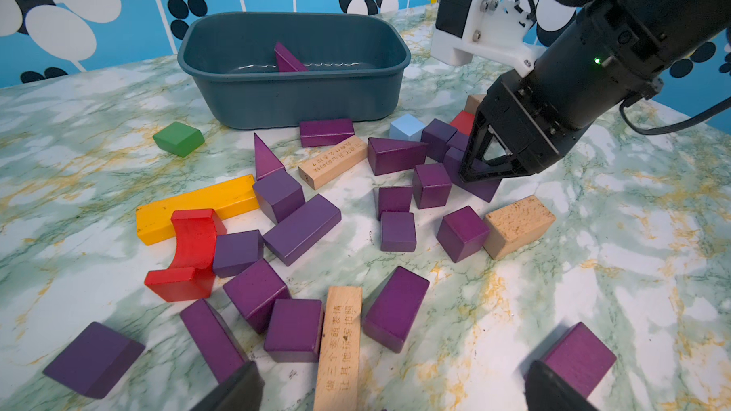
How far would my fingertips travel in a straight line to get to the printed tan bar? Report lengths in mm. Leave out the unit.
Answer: 88
